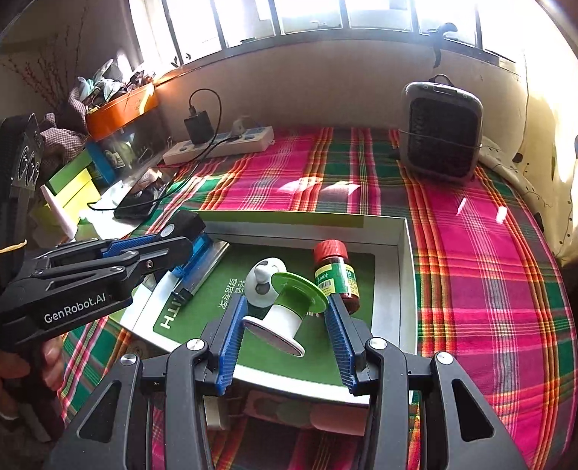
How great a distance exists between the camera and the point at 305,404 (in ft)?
0.358

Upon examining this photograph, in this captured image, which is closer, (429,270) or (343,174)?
(429,270)

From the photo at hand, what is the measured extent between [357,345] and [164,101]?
28.58 inches

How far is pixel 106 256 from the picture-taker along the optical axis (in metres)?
0.126

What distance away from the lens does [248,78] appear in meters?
0.435

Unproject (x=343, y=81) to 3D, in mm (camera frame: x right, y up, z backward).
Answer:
(113, 312, -386)

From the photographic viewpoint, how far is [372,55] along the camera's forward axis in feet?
1.069

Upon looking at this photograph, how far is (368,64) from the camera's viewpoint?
34.3 centimetres

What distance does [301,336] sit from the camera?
6.43 inches

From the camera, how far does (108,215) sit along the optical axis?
0.973 ft

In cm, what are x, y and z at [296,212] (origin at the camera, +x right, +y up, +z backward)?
(0.7, 2.1, -21.0)

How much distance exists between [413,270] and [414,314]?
0.111 ft

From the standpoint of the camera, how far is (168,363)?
6.3 centimetres

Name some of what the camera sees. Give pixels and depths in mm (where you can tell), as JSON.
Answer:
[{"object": "shallow box", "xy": [404, 290], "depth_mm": 163}, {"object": "white panda toy", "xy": [264, 279]}, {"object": "green-and-white spool", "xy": [289, 309], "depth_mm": 107}, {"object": "red-capped bottle", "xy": [334, 271], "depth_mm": 163}, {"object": "grey heater", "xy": [441, 127], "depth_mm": 224}]

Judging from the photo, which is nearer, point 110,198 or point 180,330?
point 180,330

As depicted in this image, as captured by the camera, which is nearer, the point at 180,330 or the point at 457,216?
the point at 180,330

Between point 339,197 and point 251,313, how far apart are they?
0.560 feet
